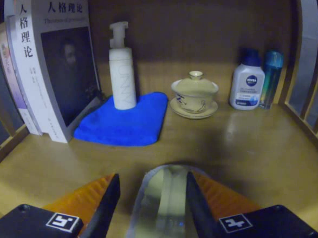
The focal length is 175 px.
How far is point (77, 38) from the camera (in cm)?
26.2
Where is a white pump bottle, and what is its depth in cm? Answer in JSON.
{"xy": [122, 69], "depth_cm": 28.9}
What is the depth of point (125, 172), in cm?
19.4
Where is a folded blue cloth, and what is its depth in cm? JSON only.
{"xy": [124, 123], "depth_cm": 25.7}
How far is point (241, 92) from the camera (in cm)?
29.2
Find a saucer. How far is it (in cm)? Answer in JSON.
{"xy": [189, 115], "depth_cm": 28.3}
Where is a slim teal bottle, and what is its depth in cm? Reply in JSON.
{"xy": [270, 77], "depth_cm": 27.8}
